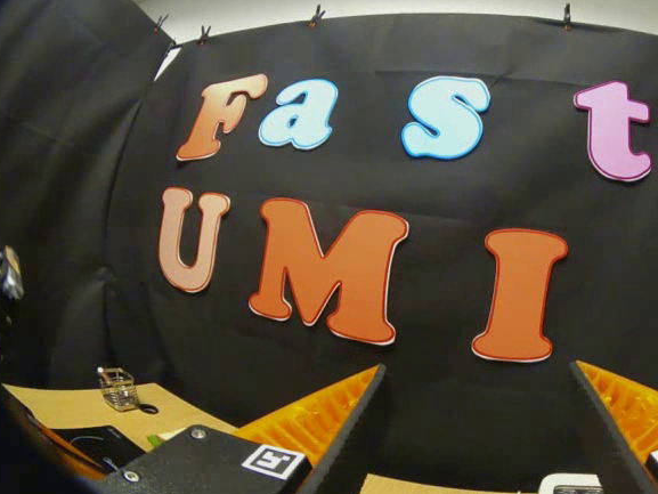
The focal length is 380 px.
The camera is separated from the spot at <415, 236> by 64.6 cm.
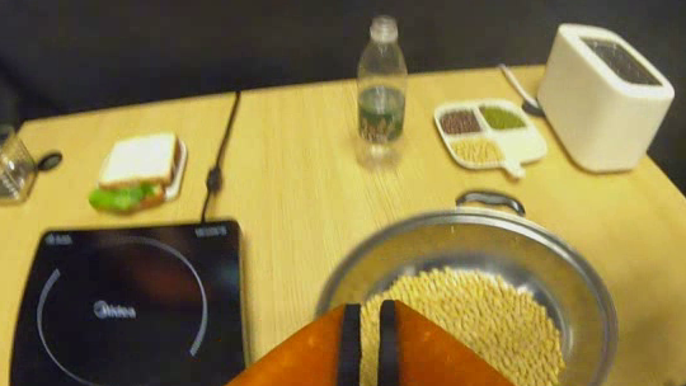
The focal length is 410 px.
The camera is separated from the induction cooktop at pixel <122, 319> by 31.6 cm.
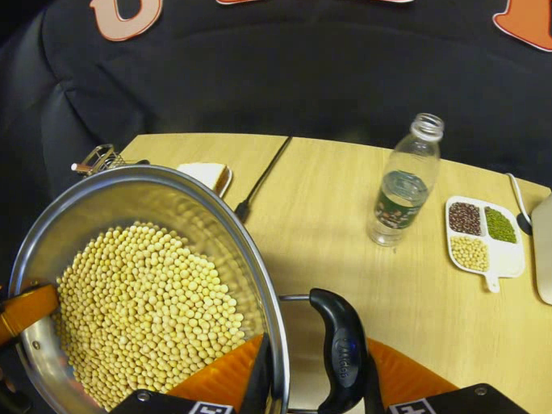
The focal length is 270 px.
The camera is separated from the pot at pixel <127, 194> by 20.4 cm.
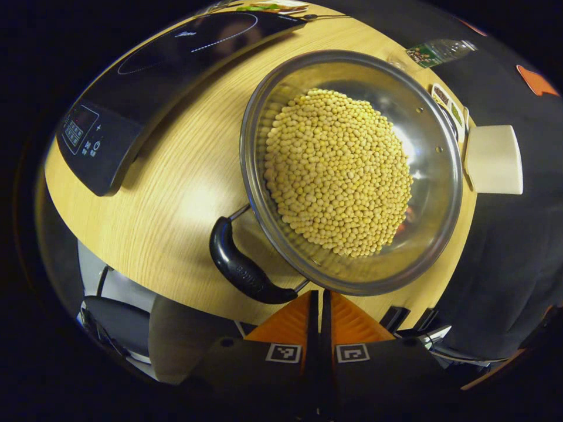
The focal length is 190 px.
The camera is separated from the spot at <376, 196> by 19.1 cm.
